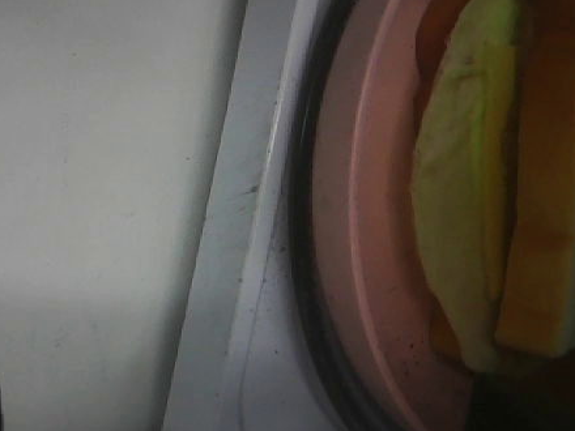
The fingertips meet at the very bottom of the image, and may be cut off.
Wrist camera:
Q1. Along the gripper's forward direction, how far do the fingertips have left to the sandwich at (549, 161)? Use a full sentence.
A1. Depth-wise, along the approach, the sandwich at (549, 161) lies in front of the fingers by 8.8 centimeters.

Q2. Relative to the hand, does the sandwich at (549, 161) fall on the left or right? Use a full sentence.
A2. To bring the tool in line with the sandwich at (549, 161), nudge it right.

